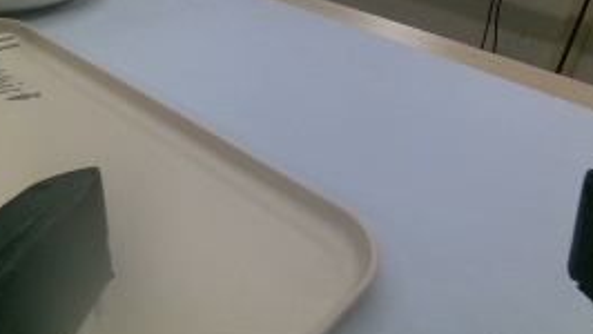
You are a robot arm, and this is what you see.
1. Which of the surface at 500,194 and the surface at 480,254 is at the front, depth-wise? Reply in plain English.
Pretty sure it's the surface at 480,254.
2. At what distance from the camera does the surface at 150,272 appear (cm)? Round it. Reply in plain English.
Close to 20 centimeters.
3. The surface at 148,179 — depth (cm)? Round it. Reply in plain English.
The surface at 148,179 sits about 25 centimeters away.
4. Which is nearer to us in this shot, the surface at 123,252 or the surface at 504,226? Reply in plain English.
The surface at 123,252.
5. The surface at 480,254 from the surface at 150,272, distance (cm)? Round it. Reply in plain English.
Looks like 15 centimeters.
6. the depth at the surface at 139,243 (cm)? Round it. Reply in plain English.
It's roughly 22 centimeters from the lens.
